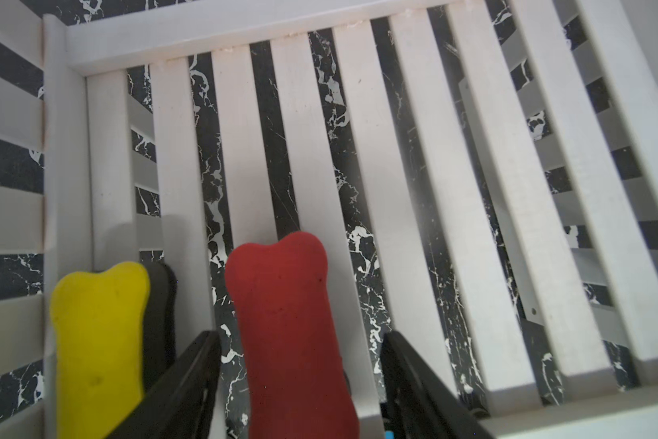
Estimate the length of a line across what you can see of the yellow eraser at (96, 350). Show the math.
True span: about 3.0 cm
Edges: (56, 350), (142, 350)
Apparent span = 142 - 56 = 86 px
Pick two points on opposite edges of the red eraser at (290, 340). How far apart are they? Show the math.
True span: about 3.1 cm
Edges: (243, 348), (335, 334)
Apparent span = sqrt((335 - 243)^2 + (348 - 334)^2) = 93 px
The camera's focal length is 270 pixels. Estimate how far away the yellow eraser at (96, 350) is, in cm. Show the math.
Distance from the camera = focal length * true span / apparent span = 270 * 3.0 / 86 = 9.4 cm
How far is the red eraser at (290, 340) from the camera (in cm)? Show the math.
Distance from the camera = focal length * true span / apparent span = 270 * 3.1 / 93 = 9.0 cm
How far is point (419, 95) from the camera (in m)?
0.12
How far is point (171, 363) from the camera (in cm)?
10.3
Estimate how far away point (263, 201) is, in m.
0.12
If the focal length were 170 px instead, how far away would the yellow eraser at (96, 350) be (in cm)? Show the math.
Distance from the camera = focal length * true span / apparent span = 170 * 3.0 / 86 = 5.9 cm
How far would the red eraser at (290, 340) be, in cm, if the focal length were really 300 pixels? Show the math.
Distance from the camera = focal length * true span / apparent span = 300 * 3.1 / 93 = 10.0 cm
